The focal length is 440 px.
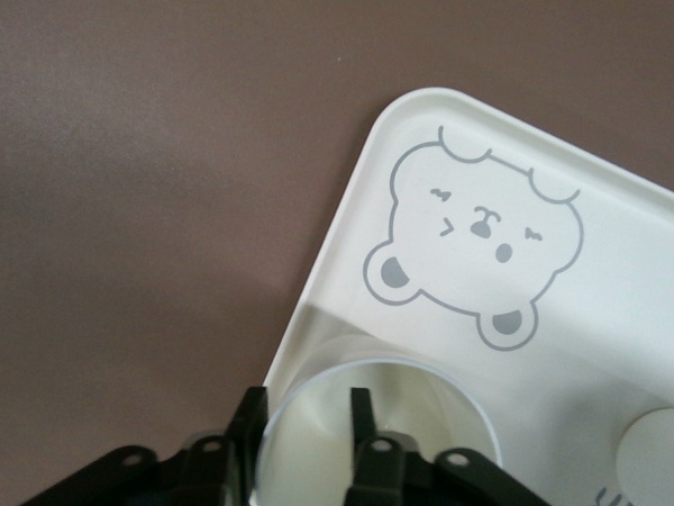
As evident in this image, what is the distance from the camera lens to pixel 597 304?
0.217m

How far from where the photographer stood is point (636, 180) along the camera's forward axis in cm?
21.2

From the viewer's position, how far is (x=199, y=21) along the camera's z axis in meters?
0.208

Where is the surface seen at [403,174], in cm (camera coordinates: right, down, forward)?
(3.2, -3.7, 20.8)

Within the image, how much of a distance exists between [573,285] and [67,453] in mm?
260

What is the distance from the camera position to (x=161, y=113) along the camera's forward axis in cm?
20.7

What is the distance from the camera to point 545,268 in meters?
0.216

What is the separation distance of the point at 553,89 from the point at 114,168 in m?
0.217

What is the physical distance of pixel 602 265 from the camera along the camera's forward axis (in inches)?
8.54

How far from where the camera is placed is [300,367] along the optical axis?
0.640 ft

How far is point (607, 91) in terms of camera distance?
8.63 inches

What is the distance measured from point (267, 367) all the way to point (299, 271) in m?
0.049

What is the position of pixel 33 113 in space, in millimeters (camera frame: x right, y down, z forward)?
(-142, -65, 203)

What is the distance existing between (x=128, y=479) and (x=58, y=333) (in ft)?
0.425

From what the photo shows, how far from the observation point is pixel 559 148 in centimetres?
21.1

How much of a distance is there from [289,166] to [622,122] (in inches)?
6.66

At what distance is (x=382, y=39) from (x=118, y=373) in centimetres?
20.5

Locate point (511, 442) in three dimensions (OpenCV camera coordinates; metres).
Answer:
(0.088, 0.095, 0.216)
